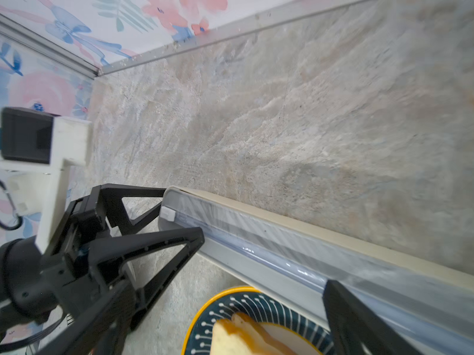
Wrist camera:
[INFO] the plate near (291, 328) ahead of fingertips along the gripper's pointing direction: 1.7 inches
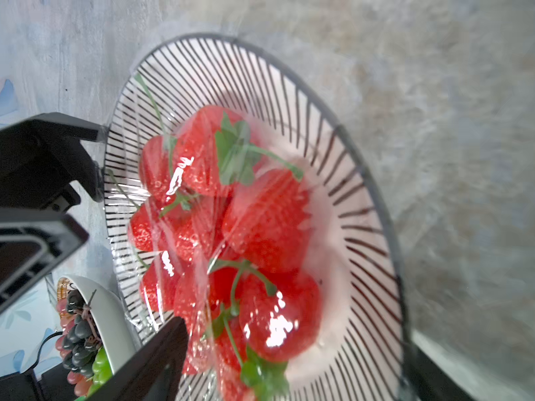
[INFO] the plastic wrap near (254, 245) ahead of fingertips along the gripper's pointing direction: 0.6 inches
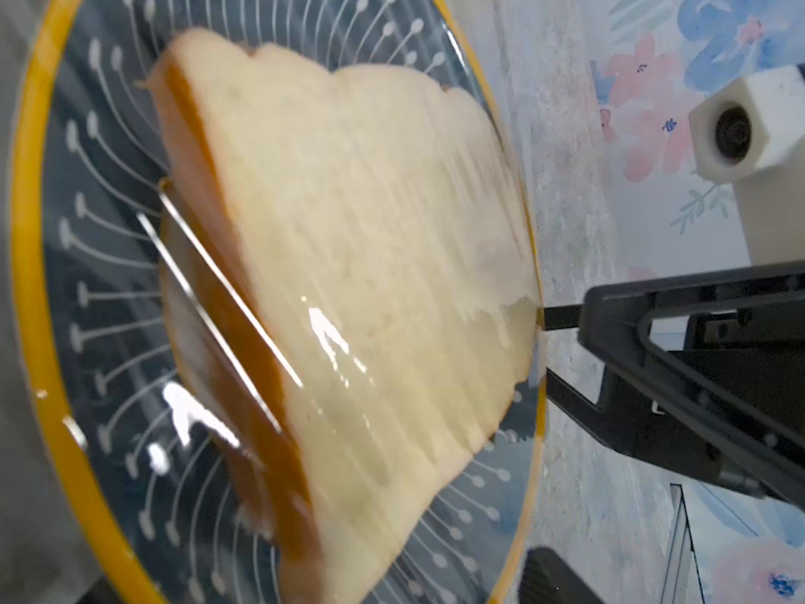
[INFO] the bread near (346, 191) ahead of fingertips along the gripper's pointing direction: 2.1 inches
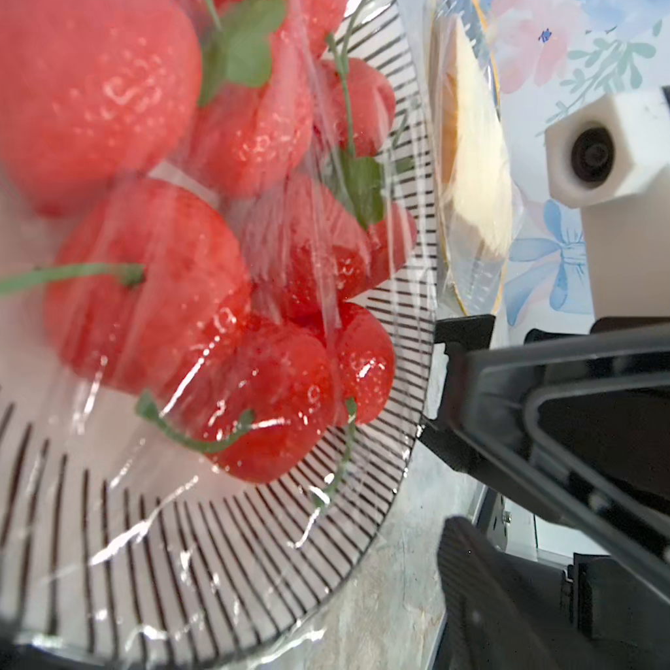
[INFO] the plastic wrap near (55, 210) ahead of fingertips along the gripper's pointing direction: 0.3 inches
